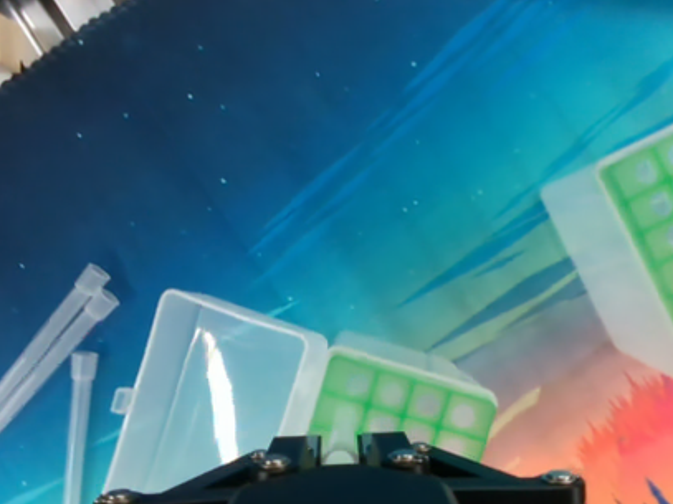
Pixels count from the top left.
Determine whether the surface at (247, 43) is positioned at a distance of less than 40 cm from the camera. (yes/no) no
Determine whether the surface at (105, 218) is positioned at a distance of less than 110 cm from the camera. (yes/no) yes
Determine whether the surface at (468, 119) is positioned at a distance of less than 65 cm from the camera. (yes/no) yes
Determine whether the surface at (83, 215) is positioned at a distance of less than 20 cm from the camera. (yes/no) no
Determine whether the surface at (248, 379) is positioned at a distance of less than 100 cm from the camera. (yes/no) yes
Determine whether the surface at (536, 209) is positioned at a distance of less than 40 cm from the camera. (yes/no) no
